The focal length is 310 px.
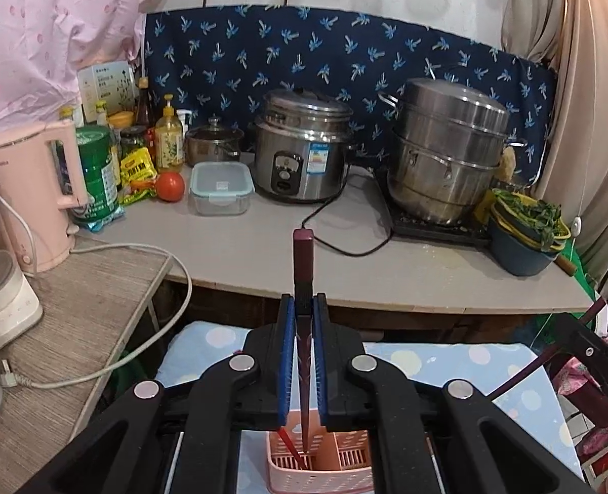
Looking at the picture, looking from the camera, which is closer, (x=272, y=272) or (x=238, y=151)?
(x=272, y=272)

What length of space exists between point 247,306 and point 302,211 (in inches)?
11.36

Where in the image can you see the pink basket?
(322, 468)

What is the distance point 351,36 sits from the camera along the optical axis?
0.764m

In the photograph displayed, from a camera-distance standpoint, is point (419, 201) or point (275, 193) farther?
point (275, 193)

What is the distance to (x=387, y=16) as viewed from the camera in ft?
2.645

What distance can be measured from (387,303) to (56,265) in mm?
613

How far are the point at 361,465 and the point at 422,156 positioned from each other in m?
0.597

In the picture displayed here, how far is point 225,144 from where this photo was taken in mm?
852

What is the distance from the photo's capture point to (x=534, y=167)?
83.3 cm

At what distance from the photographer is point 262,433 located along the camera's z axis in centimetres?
35.6

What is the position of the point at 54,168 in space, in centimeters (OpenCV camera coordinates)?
(-43.0, -12.4, 39.6)

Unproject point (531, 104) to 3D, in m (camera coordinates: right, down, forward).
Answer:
(0.777, -0.463, 0.760)

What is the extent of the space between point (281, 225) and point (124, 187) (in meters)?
0.434

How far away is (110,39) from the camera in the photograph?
63.1cm

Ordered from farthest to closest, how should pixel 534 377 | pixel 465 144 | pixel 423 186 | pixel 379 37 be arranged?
pixel 379 37 > pixel 423 186 > pixel 465 144 > pixel 534 377

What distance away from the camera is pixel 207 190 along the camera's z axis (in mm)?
666

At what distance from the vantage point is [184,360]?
0.434 meters
